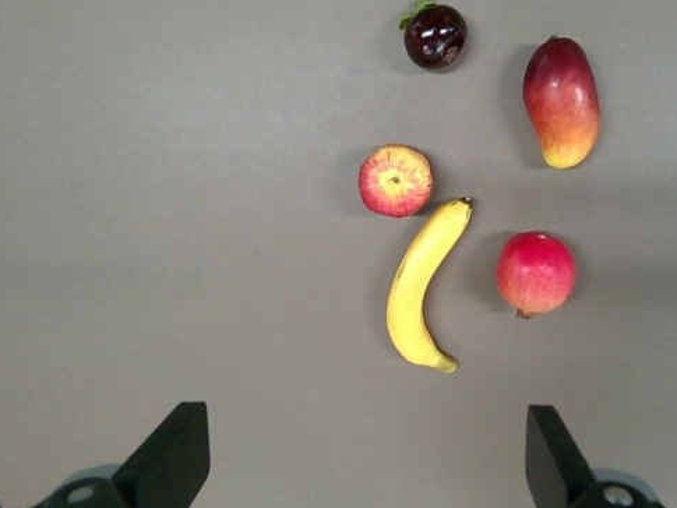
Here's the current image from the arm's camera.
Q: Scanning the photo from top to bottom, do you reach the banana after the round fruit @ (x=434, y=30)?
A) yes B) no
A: A) yes
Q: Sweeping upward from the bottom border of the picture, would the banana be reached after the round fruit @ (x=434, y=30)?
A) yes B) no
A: B) no
